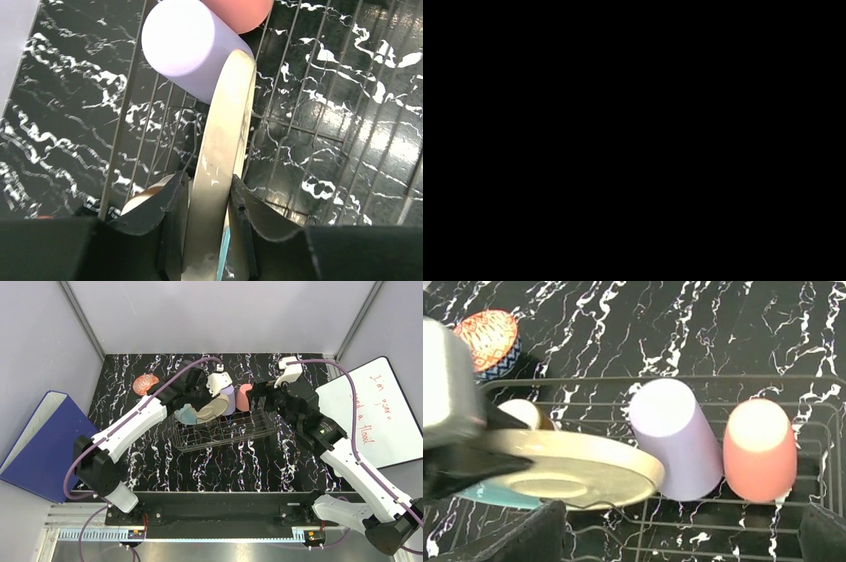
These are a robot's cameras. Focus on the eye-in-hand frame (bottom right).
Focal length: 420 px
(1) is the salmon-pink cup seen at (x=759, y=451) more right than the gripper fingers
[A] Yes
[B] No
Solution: A
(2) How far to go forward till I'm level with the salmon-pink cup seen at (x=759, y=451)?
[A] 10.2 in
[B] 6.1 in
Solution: B
